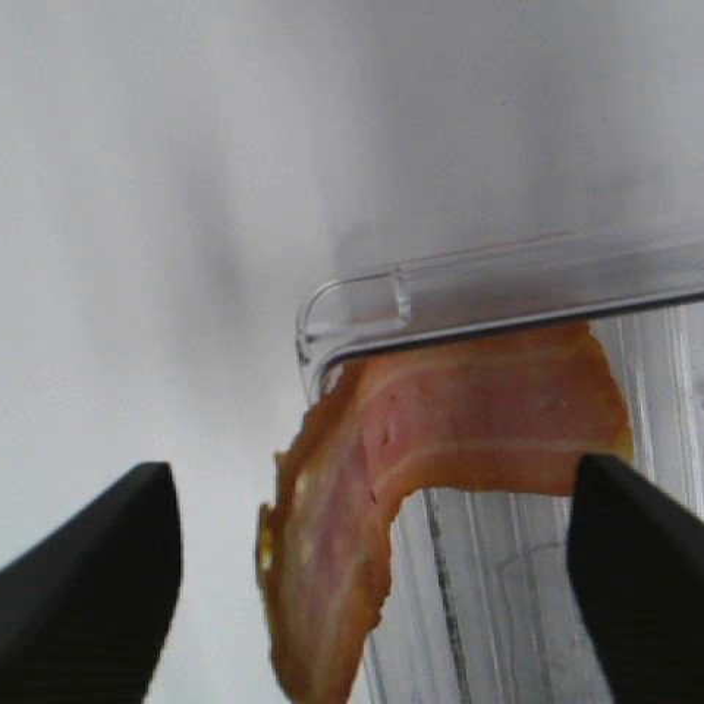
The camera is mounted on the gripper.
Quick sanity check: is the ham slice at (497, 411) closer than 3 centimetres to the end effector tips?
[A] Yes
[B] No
B

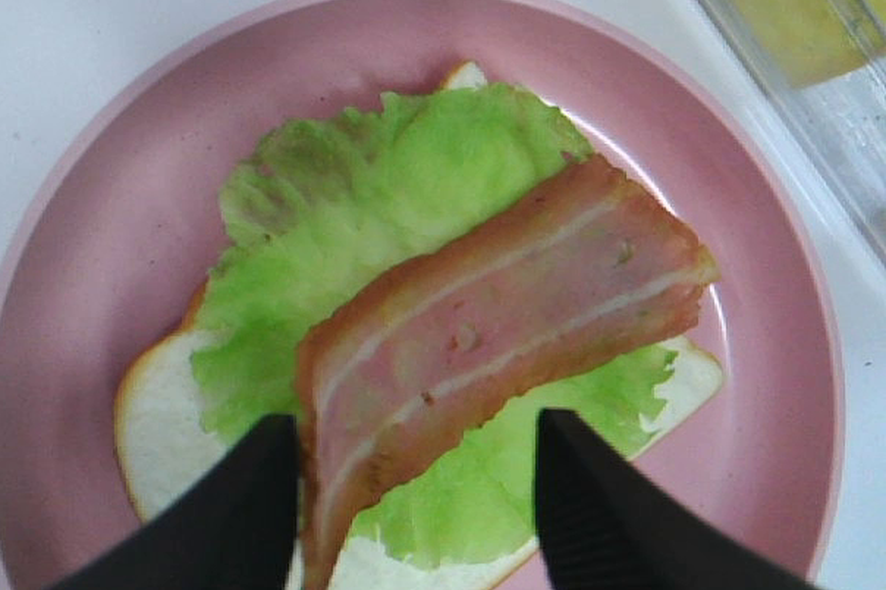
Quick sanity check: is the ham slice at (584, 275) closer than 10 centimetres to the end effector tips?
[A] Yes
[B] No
A

